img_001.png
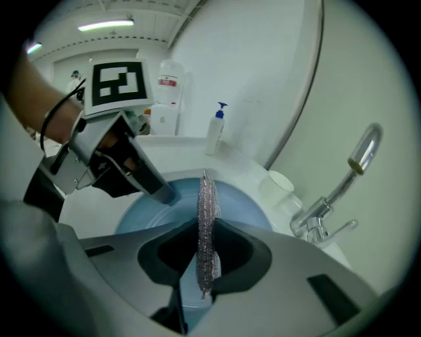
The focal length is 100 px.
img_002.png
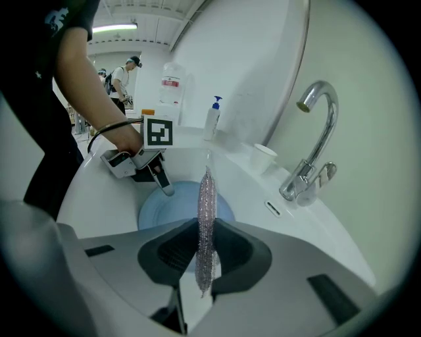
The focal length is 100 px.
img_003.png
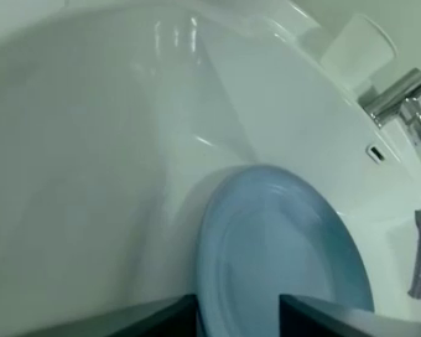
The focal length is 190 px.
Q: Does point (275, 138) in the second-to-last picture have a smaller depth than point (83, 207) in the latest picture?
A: Nope.
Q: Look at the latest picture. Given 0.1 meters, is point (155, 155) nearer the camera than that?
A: Nope.
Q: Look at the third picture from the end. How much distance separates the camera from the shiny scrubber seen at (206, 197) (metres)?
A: 0.107 meters.
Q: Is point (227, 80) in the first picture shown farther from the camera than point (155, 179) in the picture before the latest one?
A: Yep.
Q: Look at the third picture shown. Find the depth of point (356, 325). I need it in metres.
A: 0.043 meters.
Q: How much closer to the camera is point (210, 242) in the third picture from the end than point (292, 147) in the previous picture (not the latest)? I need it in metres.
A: 0.261 meters.
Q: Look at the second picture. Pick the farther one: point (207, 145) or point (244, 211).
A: Point (207, 145).
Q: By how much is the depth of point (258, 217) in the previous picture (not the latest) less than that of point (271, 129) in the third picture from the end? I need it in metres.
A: 0.063 meters.
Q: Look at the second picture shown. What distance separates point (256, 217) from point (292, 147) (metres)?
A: 0.344 meters.
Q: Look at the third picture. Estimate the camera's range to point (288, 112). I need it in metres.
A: 0.192 meters.
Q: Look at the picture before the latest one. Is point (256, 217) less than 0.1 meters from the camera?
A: Nope.
